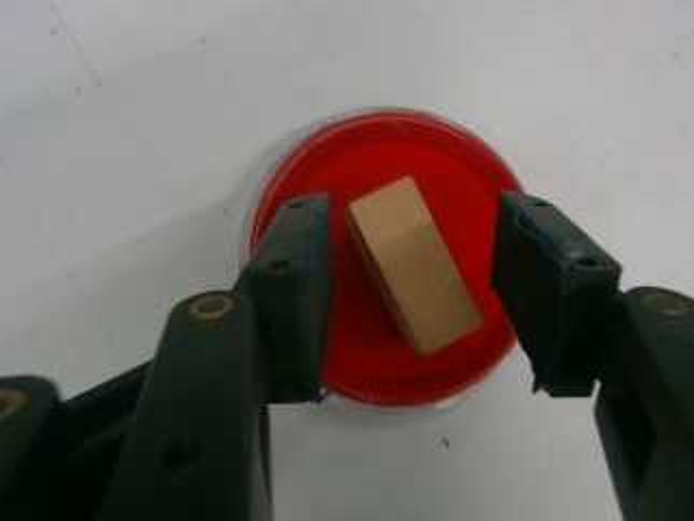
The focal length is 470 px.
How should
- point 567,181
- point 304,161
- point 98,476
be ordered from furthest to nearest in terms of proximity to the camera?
1. point 567,181
2. point 304,161
3. point 98,476

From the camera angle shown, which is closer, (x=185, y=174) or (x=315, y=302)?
(x=315, y=302)

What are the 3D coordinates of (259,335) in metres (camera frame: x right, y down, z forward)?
(-0.013, 0.011, 0.073)

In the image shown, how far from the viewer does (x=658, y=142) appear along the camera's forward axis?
0.478 ft

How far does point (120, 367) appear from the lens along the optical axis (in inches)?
4.93

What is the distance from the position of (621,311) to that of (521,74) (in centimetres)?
9.9

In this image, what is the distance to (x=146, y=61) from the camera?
0.434 feet

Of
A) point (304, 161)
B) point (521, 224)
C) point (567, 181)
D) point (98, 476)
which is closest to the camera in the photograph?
point (98, 476)

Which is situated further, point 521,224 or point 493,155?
point 493,155

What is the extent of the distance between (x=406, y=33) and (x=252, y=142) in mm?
57

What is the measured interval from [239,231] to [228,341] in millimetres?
67

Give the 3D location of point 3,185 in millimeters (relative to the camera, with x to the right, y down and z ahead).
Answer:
(-87, -19, 126)

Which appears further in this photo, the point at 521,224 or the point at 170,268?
the point at 170,268

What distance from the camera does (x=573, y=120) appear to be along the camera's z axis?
5.63 inches

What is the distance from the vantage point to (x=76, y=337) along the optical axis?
125 millimetres

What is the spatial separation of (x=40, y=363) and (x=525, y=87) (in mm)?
156

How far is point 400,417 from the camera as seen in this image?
13.1cm

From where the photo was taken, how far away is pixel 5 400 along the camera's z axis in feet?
0.195

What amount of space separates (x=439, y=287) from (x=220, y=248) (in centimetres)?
6.3

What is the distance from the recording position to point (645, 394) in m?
0.060

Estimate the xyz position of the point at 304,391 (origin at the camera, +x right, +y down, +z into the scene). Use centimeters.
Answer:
(-0.7, 2.2, 7.8)

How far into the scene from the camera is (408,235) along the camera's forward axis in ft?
0.318
